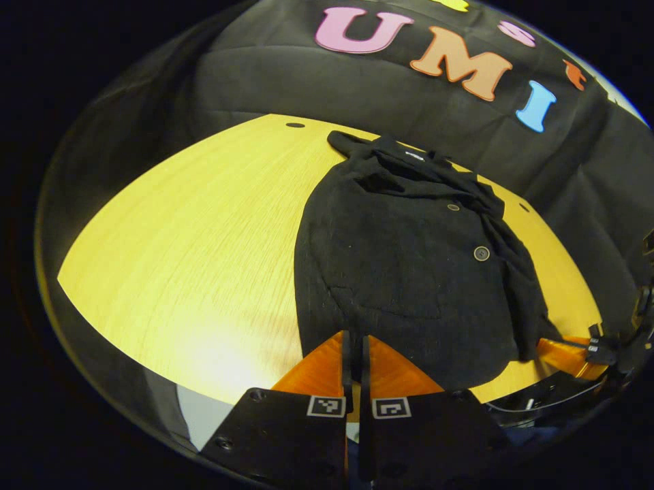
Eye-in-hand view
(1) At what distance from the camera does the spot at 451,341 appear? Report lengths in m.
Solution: The camera is 0.144 m from the spot at 451,341.
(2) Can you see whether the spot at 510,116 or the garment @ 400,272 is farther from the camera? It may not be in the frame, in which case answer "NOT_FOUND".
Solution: My answer is the spot at 510,116.
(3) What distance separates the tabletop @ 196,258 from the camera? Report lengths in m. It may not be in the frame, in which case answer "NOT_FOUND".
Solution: It's roughly 0.164 m from the lens.
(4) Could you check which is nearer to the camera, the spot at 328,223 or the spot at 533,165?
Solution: The spot at 328,223 is closer.
